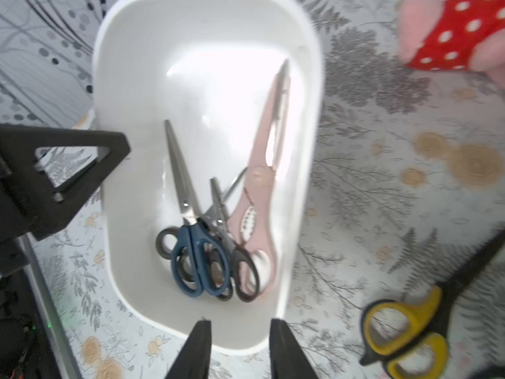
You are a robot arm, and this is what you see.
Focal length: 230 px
How far up or down in the gripper frame must the TCP shift to be aligned with the pink scissors at (260, 179)?
up 9 mm
What distance along the pointing axis separates the jaws from the pink scissors at (260, 179)?
138 mm
Is the pink scissors at (260, 179) positioned to the left or right of the gripper in this frame?
right
